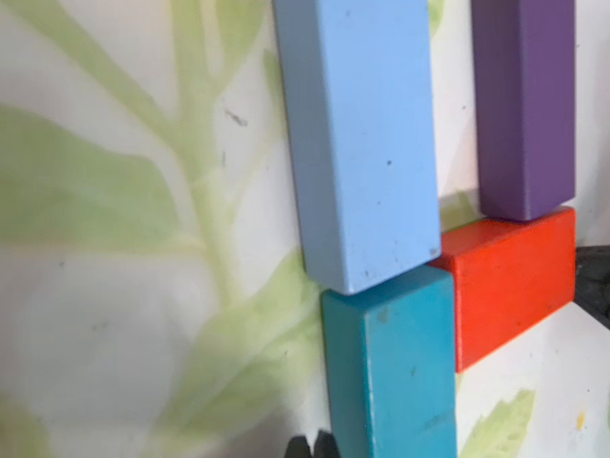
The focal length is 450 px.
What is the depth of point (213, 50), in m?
0.082
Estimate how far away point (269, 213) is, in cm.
9.2
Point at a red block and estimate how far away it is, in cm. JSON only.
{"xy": [506, 286], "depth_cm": 12.2}
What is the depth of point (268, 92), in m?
0.089
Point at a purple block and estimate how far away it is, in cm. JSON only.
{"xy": [523, 93], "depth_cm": 11.8}
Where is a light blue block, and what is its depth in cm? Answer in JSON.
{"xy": [359, 113], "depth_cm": 8.6}
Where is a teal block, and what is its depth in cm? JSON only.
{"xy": [397, 445], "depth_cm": 10.2}
